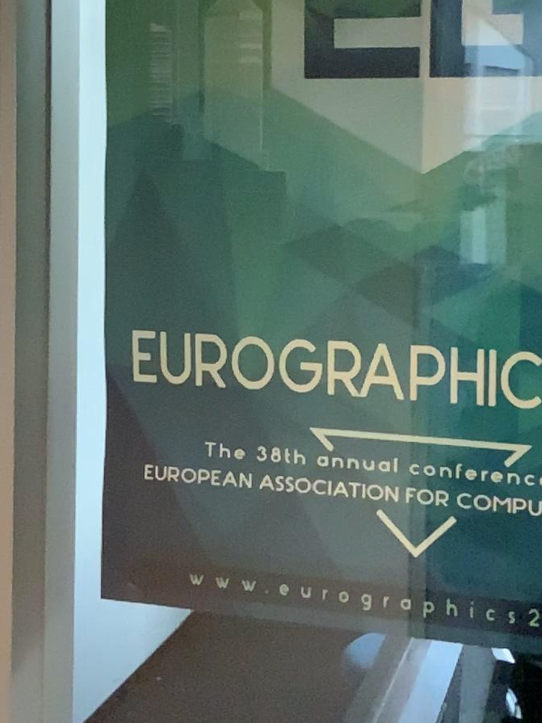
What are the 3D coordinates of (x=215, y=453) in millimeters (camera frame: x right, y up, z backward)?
(-35, -57, -823)

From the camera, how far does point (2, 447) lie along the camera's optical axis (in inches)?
29.5

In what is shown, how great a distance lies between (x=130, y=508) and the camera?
857mm

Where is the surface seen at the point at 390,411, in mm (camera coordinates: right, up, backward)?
(72, -29, -785)

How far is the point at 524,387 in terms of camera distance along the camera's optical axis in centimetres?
76

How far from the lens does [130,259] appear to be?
32.8 inches

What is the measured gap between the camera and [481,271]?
76 centimetres

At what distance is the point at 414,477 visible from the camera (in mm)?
786

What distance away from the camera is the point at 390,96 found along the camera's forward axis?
0.76 metres

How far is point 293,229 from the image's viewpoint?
0.79 m

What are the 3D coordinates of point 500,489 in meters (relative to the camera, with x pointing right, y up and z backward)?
(0.13, -0.07, -0.77)

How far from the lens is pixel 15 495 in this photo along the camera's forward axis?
2.49 feet
